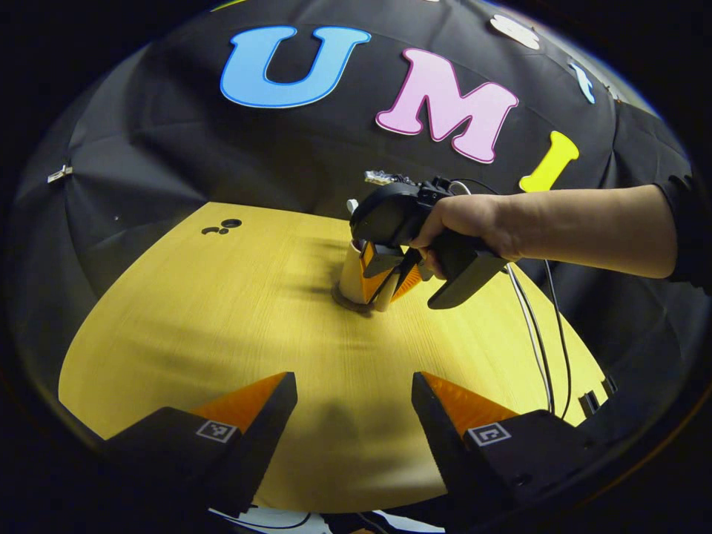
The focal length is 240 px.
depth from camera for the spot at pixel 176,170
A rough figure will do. 46 centimetres
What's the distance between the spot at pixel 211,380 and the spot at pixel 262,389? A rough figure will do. 18 centimetres
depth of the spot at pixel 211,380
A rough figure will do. 22 centimetres
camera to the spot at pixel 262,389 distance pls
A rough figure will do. 11 centimetres
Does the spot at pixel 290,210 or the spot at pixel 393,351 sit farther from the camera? the spot at pixel 290,210
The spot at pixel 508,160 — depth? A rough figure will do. 52 centimetres
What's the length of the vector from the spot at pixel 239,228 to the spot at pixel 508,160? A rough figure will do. 76 centimetres
